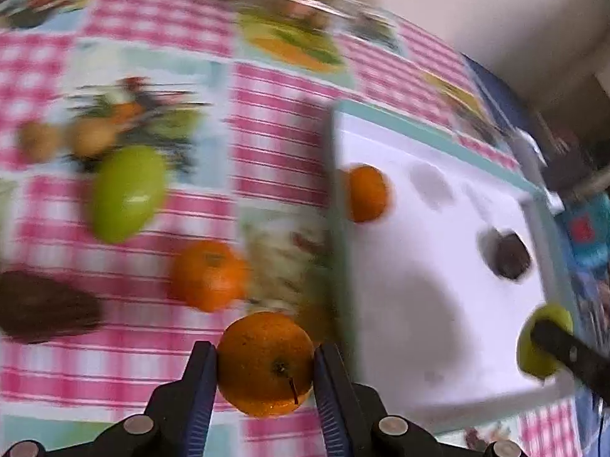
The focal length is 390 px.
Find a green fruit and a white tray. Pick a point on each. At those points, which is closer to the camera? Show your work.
Green fruit: pixel (128, 194), depth ≈ 17.4 cm
White tray: pixel (416, 311), depth ≈ 24.8 cm
Depths: 17.4 < 24.8
Answer: green fruit
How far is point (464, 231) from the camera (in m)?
0.30
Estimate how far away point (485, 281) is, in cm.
29.2
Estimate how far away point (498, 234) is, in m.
0.33
